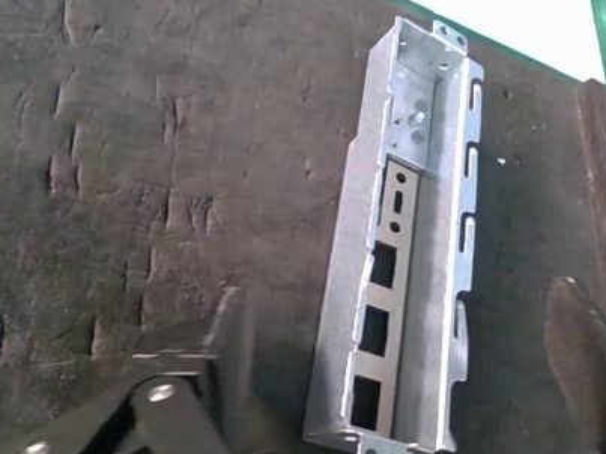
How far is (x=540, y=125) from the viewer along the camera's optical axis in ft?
0.841

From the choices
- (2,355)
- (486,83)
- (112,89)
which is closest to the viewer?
(2,355)

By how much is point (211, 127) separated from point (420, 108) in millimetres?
71

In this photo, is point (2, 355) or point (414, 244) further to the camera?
point (414, 244)

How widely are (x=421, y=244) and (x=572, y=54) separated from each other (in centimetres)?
38.6

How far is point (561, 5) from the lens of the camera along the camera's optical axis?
20.41 inches

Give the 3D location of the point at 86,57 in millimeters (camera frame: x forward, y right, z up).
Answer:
(175, -54, 42)

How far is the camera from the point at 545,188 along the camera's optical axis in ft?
0.798

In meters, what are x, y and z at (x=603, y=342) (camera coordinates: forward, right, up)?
(0.126, 0.061, -0.023)

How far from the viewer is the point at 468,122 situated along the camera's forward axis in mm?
203

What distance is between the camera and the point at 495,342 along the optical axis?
0.670ft

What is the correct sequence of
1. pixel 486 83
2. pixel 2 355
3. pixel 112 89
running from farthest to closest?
pixel 486 83
pixel 112 89
pixel 2 355

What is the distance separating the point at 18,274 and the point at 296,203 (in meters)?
0.075

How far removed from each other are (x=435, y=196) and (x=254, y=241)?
58mm

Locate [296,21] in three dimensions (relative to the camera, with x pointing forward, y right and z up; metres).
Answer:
(0.216, -0.001, 0.065)

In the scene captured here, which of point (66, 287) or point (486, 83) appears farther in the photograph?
point (486, 83)

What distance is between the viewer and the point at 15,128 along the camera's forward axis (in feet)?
0.524

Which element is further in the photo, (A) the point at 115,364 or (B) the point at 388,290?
(B) the point at 388,290

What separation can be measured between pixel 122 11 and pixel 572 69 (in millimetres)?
413

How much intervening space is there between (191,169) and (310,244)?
0.038 meters

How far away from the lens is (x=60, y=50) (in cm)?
17.3

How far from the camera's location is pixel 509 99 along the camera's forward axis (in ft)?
0.829

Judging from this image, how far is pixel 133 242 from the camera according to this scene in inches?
6.39
